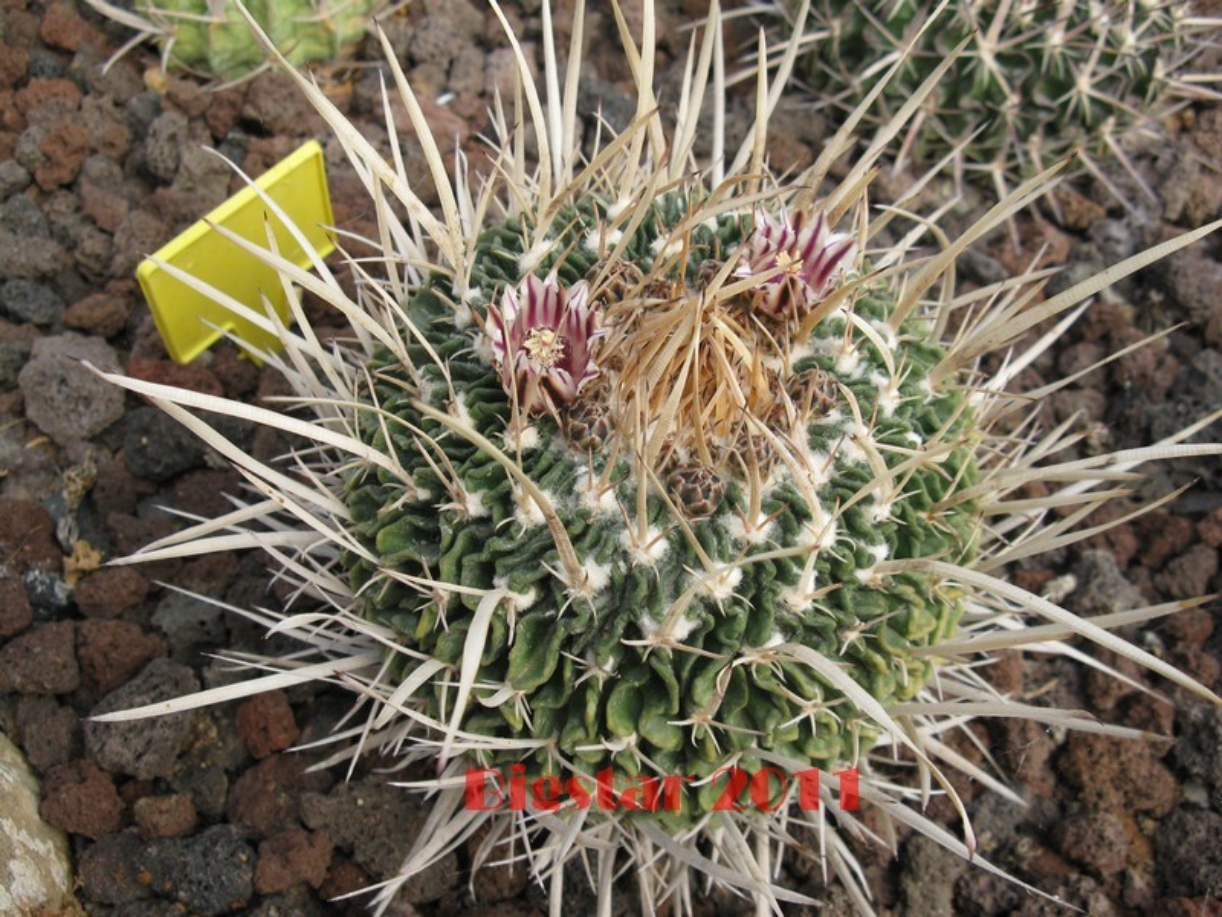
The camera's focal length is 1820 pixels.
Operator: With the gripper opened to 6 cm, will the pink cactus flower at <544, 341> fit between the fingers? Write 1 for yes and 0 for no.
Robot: 1
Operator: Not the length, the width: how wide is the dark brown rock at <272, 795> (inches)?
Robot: 0.8 in
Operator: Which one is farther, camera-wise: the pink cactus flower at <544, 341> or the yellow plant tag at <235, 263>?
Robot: The yellow plant tag
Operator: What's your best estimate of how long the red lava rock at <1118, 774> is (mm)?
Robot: 28 mm
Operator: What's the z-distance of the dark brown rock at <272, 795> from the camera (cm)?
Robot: 39.2 cm
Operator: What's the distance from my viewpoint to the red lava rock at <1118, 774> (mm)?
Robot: 417 mm
